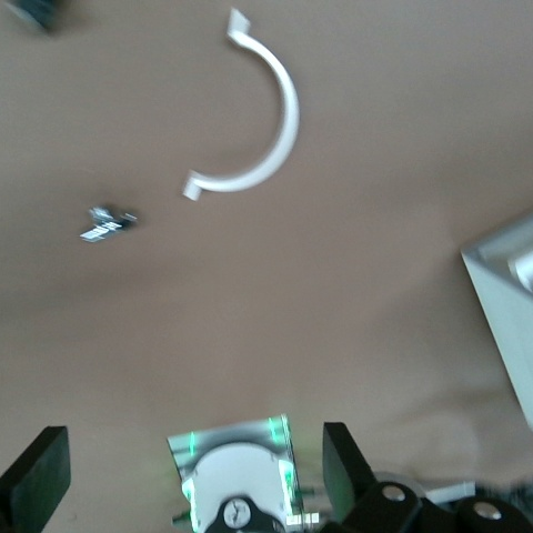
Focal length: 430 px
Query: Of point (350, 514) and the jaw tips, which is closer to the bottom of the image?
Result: point (350, 514)
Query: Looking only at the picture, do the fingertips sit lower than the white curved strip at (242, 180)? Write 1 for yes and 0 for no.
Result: 1
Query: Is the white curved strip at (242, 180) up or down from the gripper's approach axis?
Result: up
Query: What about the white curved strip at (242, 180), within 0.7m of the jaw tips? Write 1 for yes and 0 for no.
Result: 1
